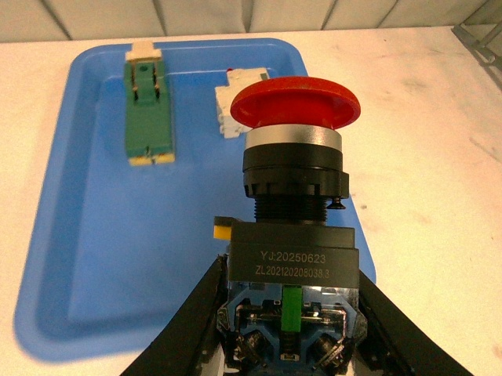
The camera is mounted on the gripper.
If this photo were rotated a full 360 degrees, would the green-and-cream block at (x=150, y=109) end up to the right or left of the button at (x=295, y=196)?
Answer:
Left
If a strip of tape covers one side edge of the picture far enough to hide the green-and-cream block at (x=150, y=109) but not the button at (x=295, y=196), which edge is it on: left or right?
Answer:
Left
